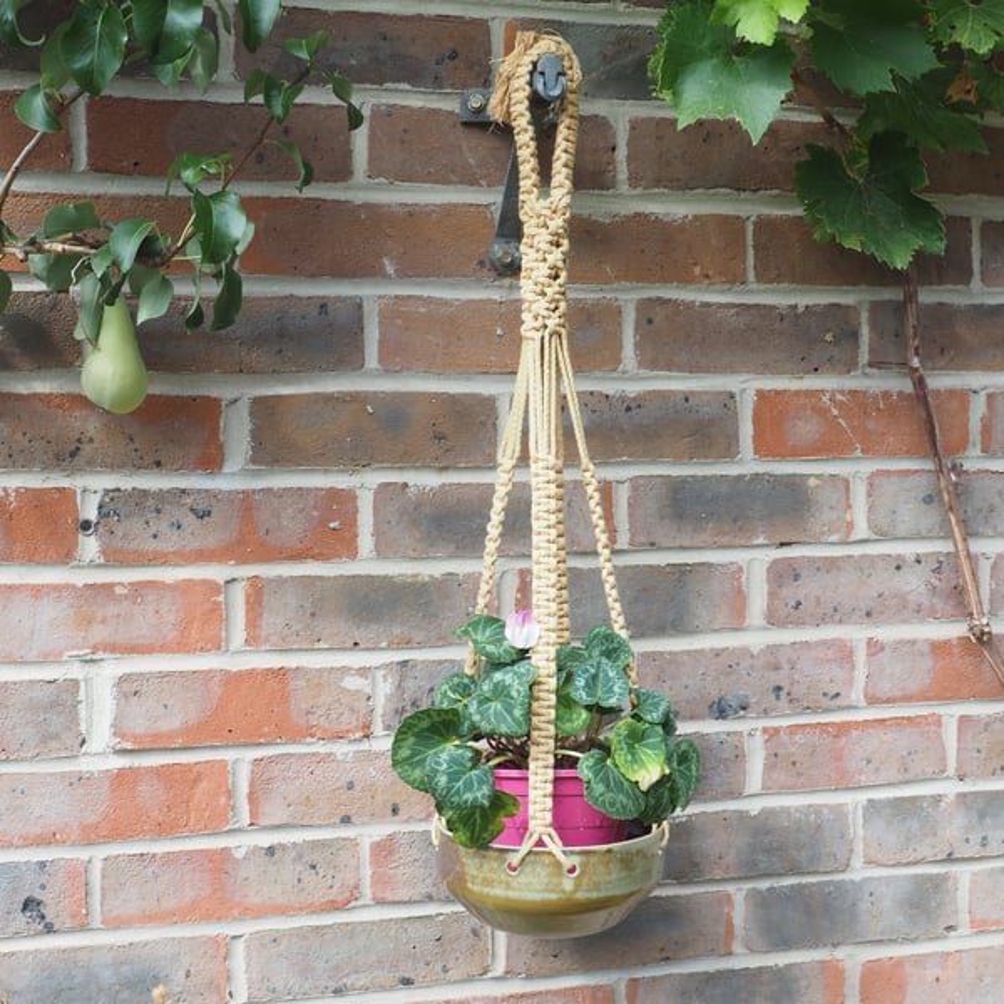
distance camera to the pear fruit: 1.4 metres.
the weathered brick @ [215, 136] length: 0.2 metres.
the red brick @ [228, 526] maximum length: 0.2 metres.
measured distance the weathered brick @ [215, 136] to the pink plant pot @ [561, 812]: 0.6 metres.
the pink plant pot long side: 0.1 metres.
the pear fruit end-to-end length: 0.1 metres.
